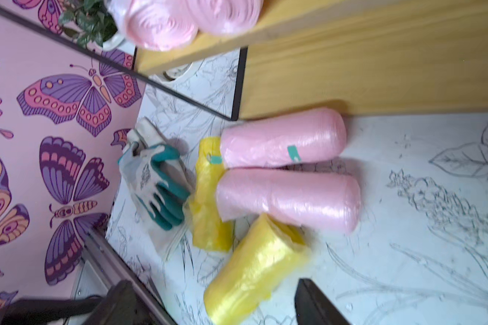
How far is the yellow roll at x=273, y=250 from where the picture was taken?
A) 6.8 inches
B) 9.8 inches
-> B) 9.8 inches
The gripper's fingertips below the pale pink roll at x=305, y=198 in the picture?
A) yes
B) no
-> A) yes
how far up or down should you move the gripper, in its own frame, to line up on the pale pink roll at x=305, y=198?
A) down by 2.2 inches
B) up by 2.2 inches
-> A) down by 2.2 inches
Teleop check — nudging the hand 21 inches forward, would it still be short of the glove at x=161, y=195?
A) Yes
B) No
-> B) No
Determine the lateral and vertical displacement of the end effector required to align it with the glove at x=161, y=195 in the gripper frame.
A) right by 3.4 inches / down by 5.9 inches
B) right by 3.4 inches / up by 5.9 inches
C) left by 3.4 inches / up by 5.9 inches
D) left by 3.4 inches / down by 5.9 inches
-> D) left by 3.4 inches / down by 5.9 inches
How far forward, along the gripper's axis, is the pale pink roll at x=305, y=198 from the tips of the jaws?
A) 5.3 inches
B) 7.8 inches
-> A) 5.3 inches
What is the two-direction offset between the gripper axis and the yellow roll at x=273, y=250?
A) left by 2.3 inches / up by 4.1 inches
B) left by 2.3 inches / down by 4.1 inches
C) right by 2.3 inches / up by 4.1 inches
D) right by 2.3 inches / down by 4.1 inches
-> D) right by 2.3 inches / down by 4.1 inches
